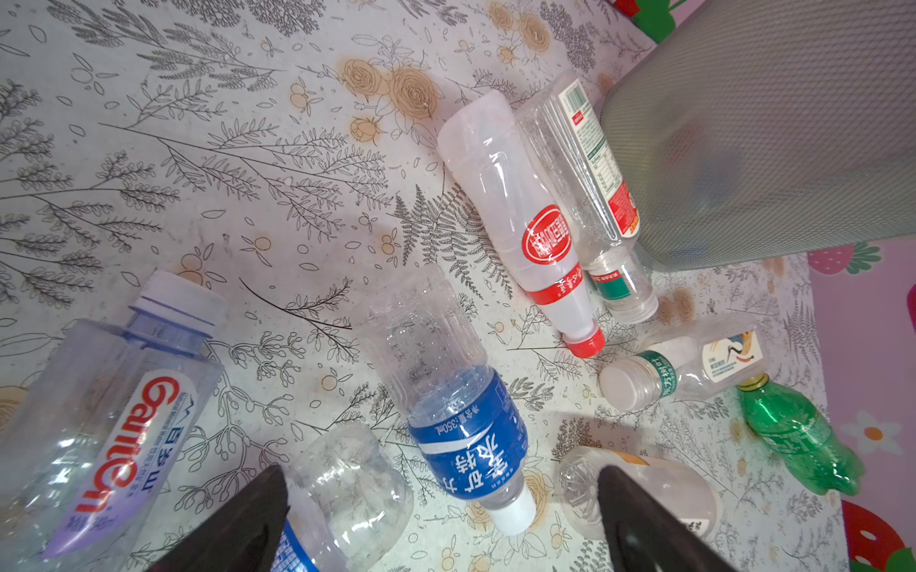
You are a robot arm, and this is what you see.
Rotate this picture by 180°. Which side is the blue-labelled bottle seen at (463, 425) on relative to the Ganten bottle seen at (98, 425), right or left? Left.
Would the Ganten bottle seen at (98, 425) take up less of the picture if it were relocated to the blue-labelled bottle seen at (463, 425)'s position? Yes.
Subtracting the camera distance of the Ganten bottle seen at (98, 425) from that of the blue-labelled bottle seen at (463, 425), is the result positive or negative? Positive.
If you walked around to the far side and faced the camera, would the Ganten bottle seen at (98, 425) be on your right or left relative to the blue-labelled bottle seen at (463, 425)? Right.
